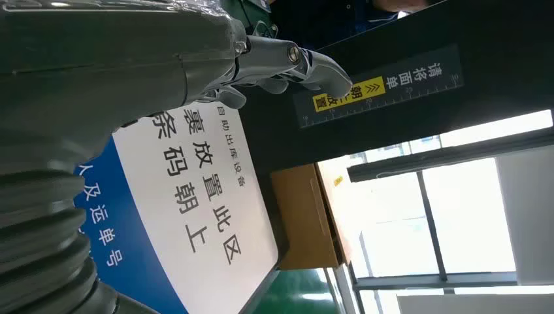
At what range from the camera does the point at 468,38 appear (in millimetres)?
302

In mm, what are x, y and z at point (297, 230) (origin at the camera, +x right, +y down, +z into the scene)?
(34, 127, 473)

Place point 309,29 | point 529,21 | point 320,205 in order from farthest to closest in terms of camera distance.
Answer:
point 309,29 → point 320,205 → point 529,21

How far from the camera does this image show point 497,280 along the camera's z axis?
9.577 feet

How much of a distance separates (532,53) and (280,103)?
0.280 m

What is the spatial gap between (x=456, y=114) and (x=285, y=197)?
0.270m

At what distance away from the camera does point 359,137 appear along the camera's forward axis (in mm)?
366

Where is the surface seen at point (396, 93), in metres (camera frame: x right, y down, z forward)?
(0.143, -0.074, 0.339)

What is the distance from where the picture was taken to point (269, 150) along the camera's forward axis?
417 millimetres

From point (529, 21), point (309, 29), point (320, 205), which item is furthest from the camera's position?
point (309, 29)

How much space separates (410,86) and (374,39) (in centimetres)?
7.1

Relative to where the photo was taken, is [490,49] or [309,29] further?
[309,29]

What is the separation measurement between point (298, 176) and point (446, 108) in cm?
22.7

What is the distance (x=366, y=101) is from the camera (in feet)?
1.160

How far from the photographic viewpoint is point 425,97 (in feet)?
1.077

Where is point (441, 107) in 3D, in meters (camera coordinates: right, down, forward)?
(0.191, -0.055, 0.324)

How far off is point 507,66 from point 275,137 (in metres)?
0.279

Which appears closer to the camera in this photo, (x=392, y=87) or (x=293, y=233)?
(x=392, y=87)

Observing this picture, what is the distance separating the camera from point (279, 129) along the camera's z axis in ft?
1.328

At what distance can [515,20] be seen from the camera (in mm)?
285

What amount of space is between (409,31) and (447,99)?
90mm

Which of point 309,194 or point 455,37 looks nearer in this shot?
point 455,37

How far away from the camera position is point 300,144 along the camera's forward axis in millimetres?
397
